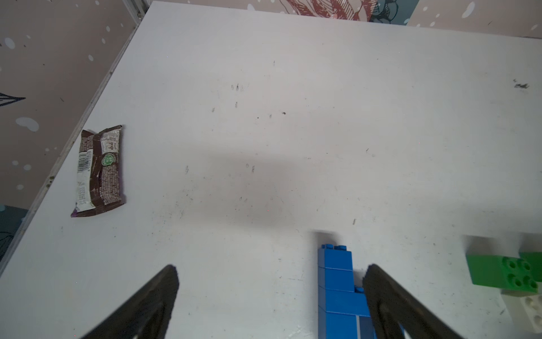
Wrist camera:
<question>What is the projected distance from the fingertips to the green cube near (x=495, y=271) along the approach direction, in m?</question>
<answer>The green cube near (x=495, y=271): 0.079 m.</answer>
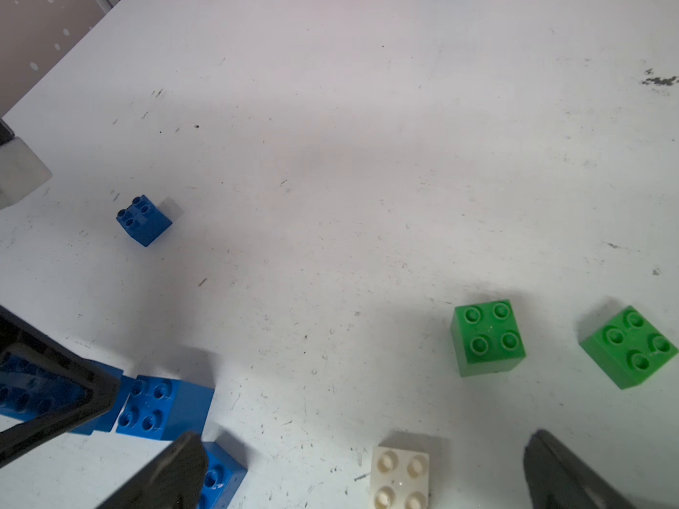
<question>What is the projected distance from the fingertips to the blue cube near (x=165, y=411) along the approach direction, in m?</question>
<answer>The blue cube near (x=165, y=411): 0.072 m.</answer>
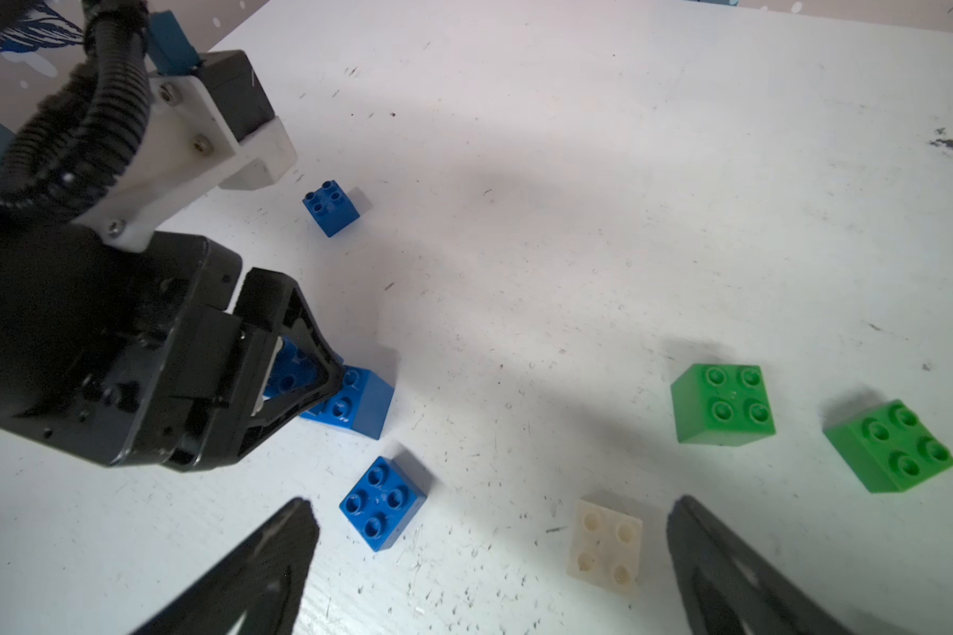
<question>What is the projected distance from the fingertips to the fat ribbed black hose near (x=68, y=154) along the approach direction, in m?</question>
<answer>The fat ribbed black hose near (x=68, y=154): 0.029 m.</answer>
